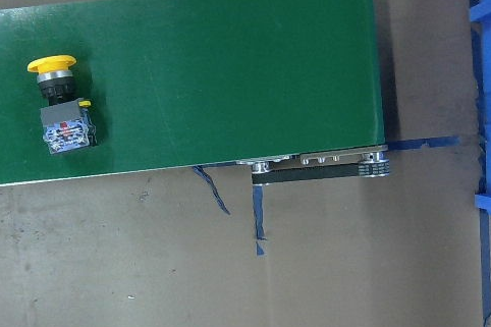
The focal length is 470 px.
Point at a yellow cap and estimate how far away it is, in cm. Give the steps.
Pixel: (53, 63)
Endpoints: (27, 68), (75, 60)
Span in pixels = sqrt((75 - 27)**2 + (68 - 60)**2) = 49 px
Physical span ~ 4.0 cm
Distance = focal length * physical span / span in pixels = 470 * 4.0 / 49 = 38.4 cm
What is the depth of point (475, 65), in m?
0.49
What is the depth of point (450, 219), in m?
0.50
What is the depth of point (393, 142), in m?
0.49
